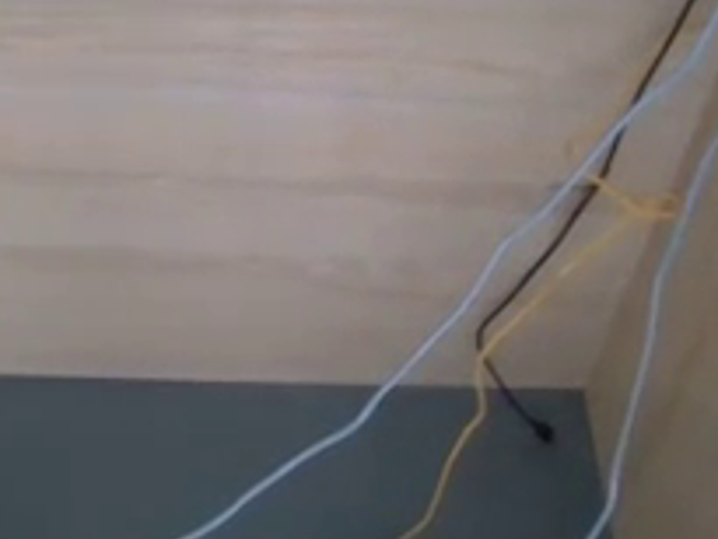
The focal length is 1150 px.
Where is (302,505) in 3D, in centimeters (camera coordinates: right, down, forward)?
(-5.9, 25.6, 126.5)

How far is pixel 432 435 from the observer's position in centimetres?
133.0

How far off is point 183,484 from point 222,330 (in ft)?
0.561

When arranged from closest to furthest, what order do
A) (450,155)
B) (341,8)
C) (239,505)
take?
1. (341,8)
2. (450,155)
3. (239,505)

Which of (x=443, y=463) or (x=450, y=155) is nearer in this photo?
(x=450, y=155)

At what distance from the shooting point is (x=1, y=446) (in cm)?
127.4

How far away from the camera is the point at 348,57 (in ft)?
3.349

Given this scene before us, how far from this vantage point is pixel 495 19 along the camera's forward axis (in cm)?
99.9

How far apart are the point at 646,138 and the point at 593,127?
48 millimetres

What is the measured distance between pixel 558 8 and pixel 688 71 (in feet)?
0.423

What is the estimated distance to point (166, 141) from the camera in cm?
108.3

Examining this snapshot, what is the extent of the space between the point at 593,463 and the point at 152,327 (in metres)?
0.509

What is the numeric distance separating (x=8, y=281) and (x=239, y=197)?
272mm

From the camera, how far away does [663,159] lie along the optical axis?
111.0cm

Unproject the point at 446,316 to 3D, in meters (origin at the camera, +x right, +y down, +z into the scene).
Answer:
(0.095, 0.054, 1.284)

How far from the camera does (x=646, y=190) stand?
1.140 metres

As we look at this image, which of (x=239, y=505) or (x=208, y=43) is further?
(x=239, y=505)

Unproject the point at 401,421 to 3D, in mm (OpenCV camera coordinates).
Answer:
(48, 175, 1336)

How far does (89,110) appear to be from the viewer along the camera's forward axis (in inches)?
41.29

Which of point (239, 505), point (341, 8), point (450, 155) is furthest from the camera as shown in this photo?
point (239, 505)

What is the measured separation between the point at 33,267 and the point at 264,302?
0.799 ft

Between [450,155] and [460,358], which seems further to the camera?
[460,358]

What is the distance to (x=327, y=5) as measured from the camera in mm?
982
